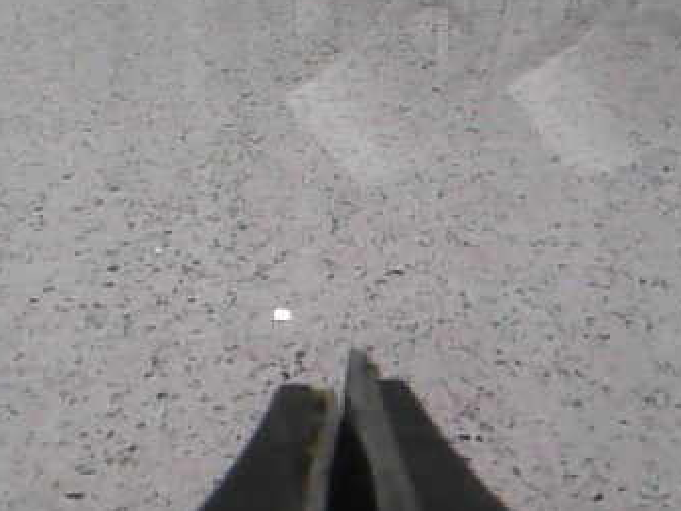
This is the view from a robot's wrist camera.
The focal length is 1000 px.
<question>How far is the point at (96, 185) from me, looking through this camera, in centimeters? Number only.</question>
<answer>28.9</answer>
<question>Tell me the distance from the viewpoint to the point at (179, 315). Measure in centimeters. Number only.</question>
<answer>23.5</answer>
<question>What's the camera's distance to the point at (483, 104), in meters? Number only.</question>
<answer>0.342</answer>
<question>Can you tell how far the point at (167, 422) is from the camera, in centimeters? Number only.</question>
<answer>20.4</answer>
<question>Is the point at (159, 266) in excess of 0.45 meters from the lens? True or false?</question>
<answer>False.</answer>
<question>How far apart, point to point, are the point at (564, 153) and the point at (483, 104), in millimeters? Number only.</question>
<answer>42</answer>
